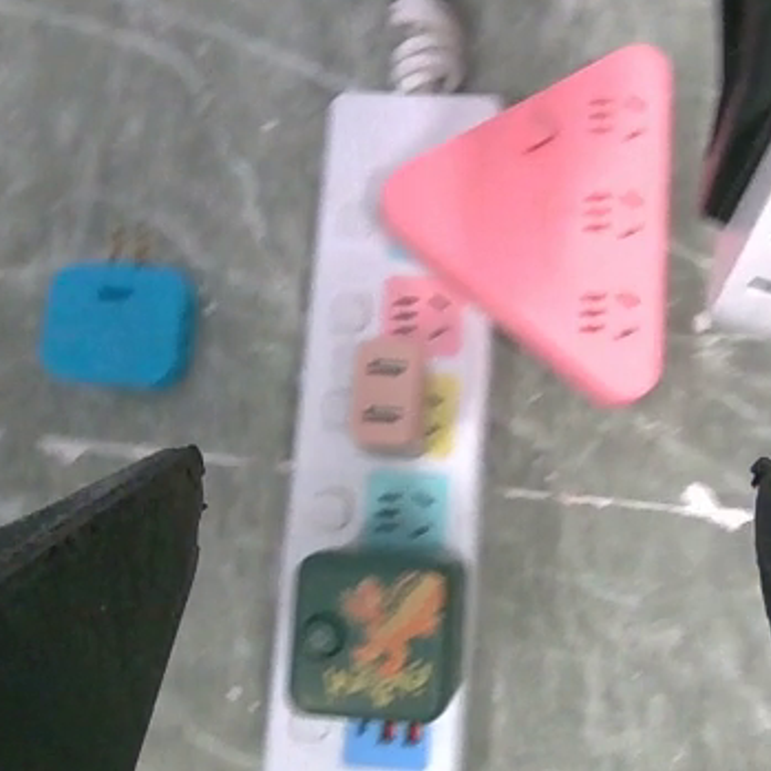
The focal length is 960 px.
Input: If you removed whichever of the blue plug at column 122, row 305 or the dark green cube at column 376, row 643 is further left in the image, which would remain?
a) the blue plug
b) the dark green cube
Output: b
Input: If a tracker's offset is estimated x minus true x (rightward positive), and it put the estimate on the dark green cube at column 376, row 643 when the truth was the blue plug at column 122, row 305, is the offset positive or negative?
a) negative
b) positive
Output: b
